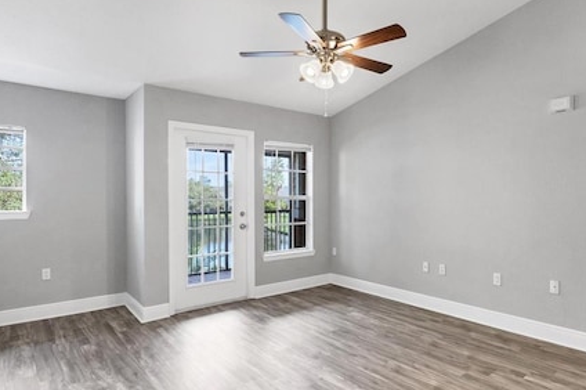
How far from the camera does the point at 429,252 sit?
4.29 meters

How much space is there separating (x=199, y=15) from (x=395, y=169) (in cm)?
281

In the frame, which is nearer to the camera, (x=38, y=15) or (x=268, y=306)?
(x=38, y=15)

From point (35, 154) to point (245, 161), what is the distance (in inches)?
87.5

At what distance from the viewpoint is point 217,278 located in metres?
4.81

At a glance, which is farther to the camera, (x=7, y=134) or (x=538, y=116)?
(x=7, y=134)

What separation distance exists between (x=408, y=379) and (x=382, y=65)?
2.25 metres

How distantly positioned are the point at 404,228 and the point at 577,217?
1.92m

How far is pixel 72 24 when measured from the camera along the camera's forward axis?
3.22m

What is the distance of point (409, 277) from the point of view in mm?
4517

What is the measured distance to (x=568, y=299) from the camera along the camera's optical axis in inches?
121

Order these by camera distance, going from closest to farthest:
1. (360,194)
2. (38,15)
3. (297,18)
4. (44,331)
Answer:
(297,18)
(38,15)
(44,331)
(360,194)

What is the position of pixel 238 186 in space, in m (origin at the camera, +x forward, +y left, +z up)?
(4.92, 0.66, 0.11)

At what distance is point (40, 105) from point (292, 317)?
11.8 feet

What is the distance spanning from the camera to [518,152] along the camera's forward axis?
3447 mm

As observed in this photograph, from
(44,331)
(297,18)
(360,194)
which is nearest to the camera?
(297,18)

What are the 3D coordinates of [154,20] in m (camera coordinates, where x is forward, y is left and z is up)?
(3.24, 1.11, 1.43)

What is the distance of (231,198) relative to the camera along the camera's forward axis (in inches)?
193

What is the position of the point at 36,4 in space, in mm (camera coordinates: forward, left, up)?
(2979, 1830, 1376)

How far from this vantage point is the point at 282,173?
542 cm

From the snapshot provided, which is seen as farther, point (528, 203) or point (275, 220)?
point (275, 220)

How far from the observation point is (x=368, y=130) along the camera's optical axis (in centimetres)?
512

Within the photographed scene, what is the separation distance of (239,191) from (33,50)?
240 cm
